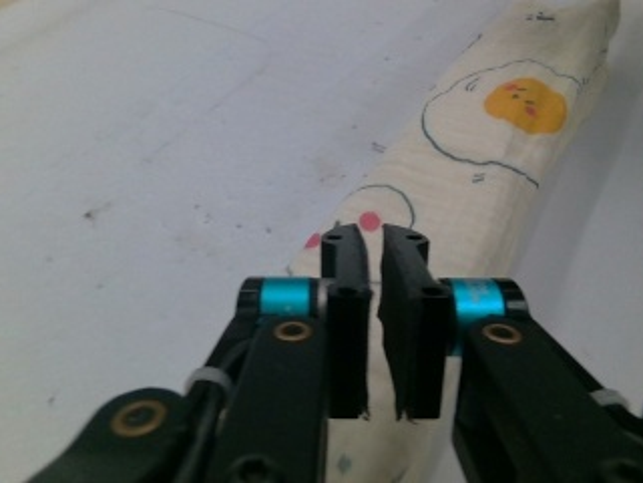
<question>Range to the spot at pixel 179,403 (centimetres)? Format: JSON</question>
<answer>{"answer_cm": 5.9}</answer>
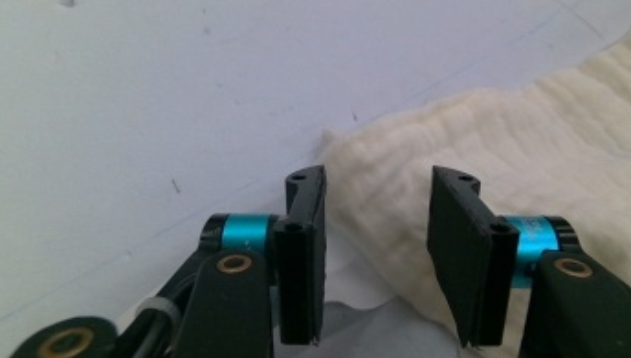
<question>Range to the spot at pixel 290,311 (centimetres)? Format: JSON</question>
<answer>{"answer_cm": 7.5}</answer>
